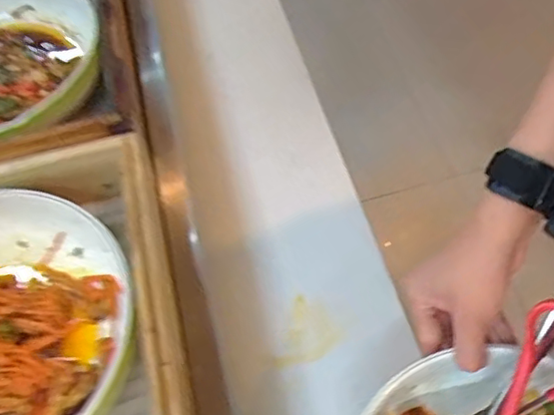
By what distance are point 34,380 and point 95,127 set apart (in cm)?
22.2

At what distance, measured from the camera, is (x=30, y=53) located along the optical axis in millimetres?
670

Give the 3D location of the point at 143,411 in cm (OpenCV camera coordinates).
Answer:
(-10.6, 16.2, 49.0)

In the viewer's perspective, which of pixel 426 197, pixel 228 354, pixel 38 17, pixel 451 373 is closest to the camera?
pixel 451 373

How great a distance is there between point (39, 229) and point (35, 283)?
49 mm

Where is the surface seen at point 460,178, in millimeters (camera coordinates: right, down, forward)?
(519, -83, 1647)

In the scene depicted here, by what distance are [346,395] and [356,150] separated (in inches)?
42.92

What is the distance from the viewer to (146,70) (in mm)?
1260

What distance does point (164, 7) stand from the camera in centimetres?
121.6

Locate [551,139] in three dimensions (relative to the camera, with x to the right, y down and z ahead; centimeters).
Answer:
(20.5, -5.1, 43.0)

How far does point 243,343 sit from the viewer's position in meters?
0.64

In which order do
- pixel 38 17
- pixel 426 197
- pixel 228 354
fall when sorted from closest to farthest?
pixel 228 354
pixel 38 17
pixel 426 197

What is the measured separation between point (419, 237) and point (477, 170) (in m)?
0.26

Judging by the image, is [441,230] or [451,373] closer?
[451,373]

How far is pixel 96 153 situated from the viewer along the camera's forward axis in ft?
1.78

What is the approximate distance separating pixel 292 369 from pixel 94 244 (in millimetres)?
241

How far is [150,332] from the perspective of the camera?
450mm

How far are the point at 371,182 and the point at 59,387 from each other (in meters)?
1.24

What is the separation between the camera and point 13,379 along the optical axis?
48.6cm

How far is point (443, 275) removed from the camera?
47.5cm

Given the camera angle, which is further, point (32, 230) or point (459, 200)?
point (459, 200)

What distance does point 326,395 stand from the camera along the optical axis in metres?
0.63

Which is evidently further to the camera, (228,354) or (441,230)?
(441,230)
